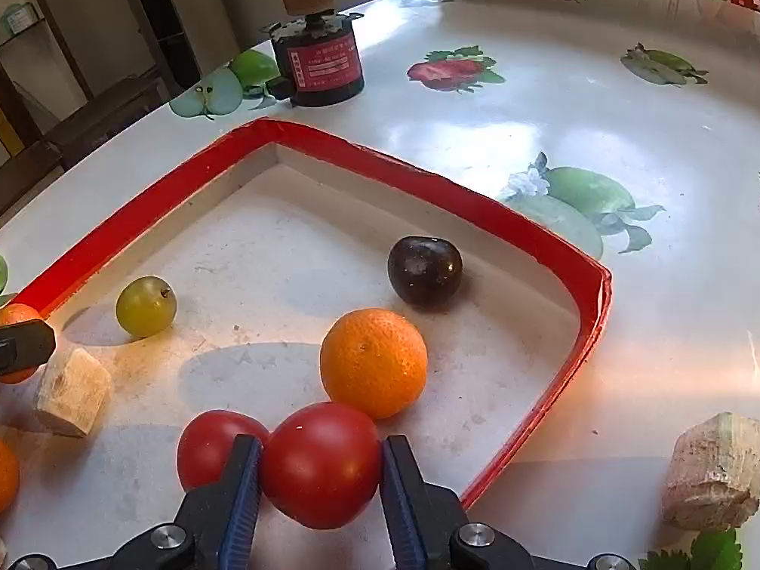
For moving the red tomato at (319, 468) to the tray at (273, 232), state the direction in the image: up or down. Up.
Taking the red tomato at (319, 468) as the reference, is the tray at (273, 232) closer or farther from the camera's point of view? Farther.
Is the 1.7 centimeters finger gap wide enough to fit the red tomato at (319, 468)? No.
